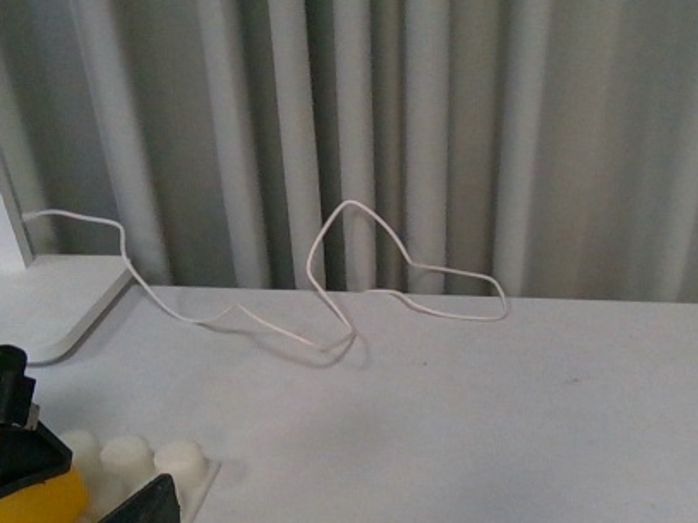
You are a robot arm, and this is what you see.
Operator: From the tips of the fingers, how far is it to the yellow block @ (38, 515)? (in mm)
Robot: 275 millimeters.
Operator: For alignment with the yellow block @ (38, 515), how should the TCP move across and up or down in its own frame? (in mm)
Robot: Left: 168 millimeters and down: 155 millimeters.
